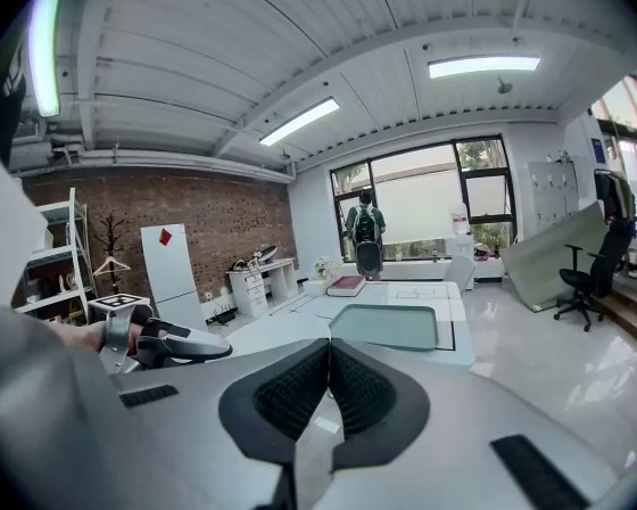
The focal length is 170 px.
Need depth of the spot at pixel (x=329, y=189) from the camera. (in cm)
370.4 centimetres
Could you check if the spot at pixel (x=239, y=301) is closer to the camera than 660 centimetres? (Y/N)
Y
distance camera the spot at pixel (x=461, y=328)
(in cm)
38.5 centimetres
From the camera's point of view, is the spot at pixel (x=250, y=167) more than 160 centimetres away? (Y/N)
Y
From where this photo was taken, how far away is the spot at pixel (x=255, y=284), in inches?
104.2 inches
